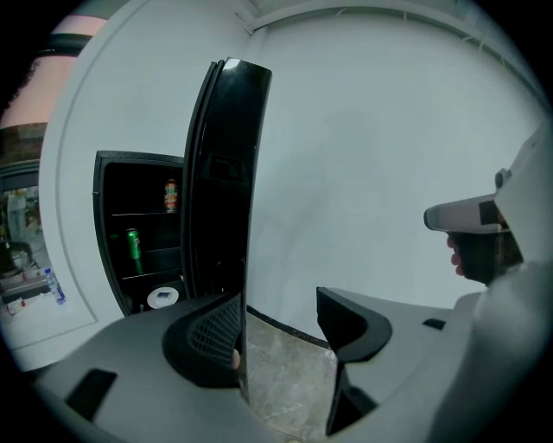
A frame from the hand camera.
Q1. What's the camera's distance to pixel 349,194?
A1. approximately 544 mm

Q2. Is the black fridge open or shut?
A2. The black fridge is open.

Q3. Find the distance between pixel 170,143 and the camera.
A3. approximately 530 mm

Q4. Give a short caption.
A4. Gripper view of a small black fridge with drinks

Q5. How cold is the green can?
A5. The photo can't show the green can's temperature, so I can't tell.

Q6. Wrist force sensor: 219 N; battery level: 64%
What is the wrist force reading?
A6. 219 N

